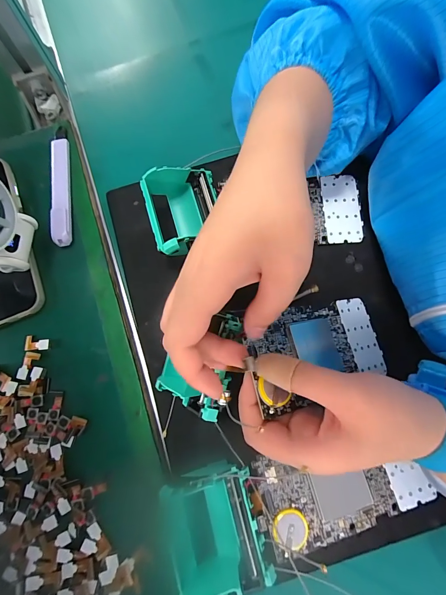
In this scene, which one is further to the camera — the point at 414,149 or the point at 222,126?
the point at 222,126

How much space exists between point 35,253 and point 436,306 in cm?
31.9

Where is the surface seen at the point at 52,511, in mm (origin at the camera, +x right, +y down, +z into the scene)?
(-124, 156, 217)

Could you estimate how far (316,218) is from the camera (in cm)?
27.3

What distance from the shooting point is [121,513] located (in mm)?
219

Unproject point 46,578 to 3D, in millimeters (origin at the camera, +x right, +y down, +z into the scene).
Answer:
(-125, 199, 211)

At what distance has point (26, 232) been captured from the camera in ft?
0.813

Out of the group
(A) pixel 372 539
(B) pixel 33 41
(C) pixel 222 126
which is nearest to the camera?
(A) pixel 372 539

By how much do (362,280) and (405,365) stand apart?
0.078 metres

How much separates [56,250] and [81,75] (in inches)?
9.38

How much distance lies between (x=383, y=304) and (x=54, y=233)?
0.294 meters

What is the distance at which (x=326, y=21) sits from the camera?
0.628 ft

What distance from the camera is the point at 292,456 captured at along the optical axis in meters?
0.164

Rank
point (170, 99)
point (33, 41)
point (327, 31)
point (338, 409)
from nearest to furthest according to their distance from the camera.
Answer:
point (338, 409) → point (327, 31) → point (33, 41) → point (170, 99)

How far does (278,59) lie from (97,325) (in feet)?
0.792

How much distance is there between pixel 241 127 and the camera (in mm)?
259

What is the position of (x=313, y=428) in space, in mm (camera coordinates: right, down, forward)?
(51, 74, 168)

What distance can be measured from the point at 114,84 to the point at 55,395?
0.363 meters

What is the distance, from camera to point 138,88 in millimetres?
373

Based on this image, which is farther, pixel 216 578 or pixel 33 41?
pixel 33 41

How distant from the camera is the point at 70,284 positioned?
0.263 meters

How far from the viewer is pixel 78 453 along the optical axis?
8.95 inches
